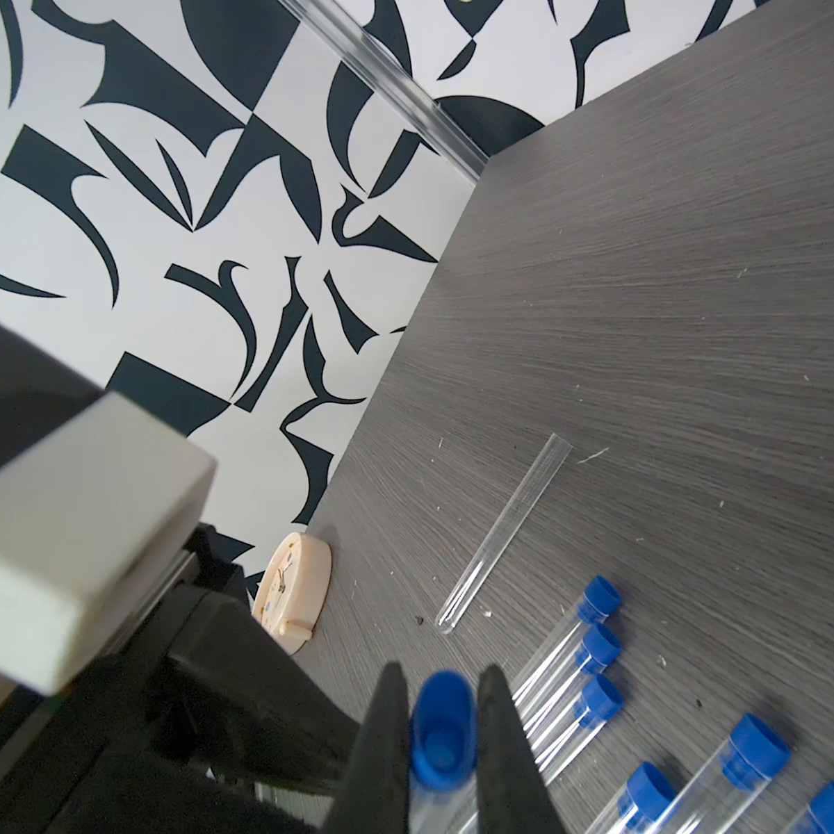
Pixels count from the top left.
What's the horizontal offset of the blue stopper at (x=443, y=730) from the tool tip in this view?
0.003 metres left
